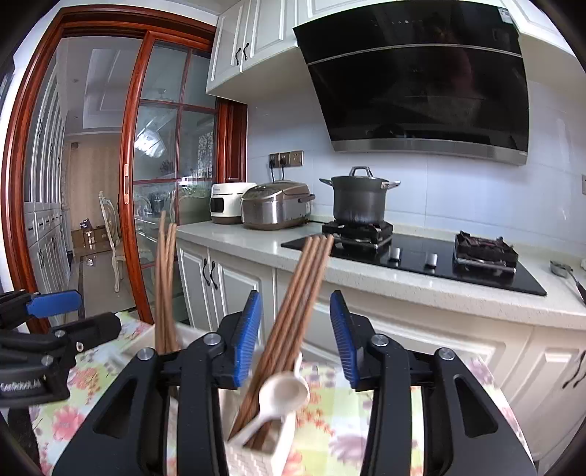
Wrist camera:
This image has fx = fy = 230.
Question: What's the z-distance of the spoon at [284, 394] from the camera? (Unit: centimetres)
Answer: 13.9 cm.

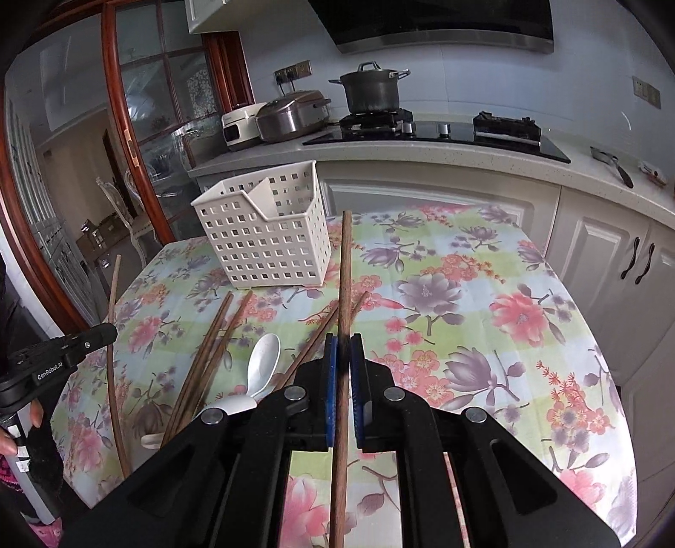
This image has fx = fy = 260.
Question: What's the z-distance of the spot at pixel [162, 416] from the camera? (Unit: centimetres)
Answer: 21.4 cm.

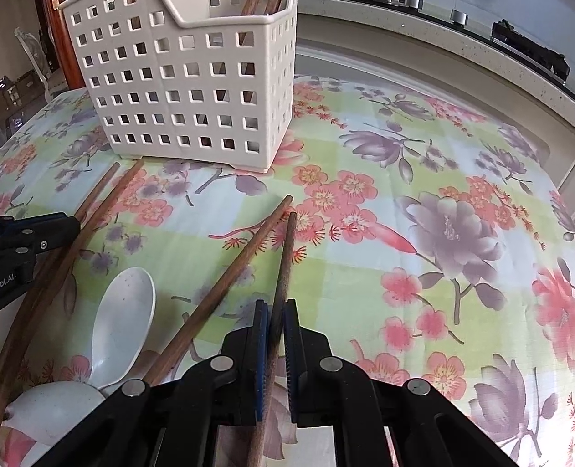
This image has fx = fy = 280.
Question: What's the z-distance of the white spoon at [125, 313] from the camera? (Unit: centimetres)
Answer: 10.9 cm.

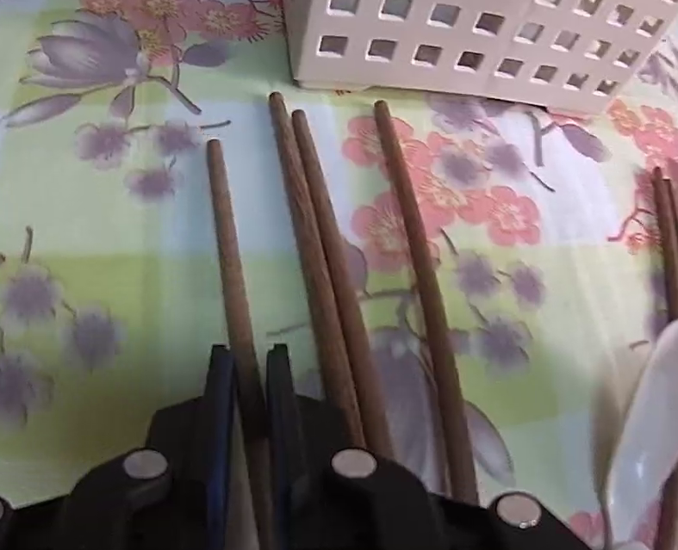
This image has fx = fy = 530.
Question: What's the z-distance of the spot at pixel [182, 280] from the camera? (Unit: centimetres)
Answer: 14.0 cm.

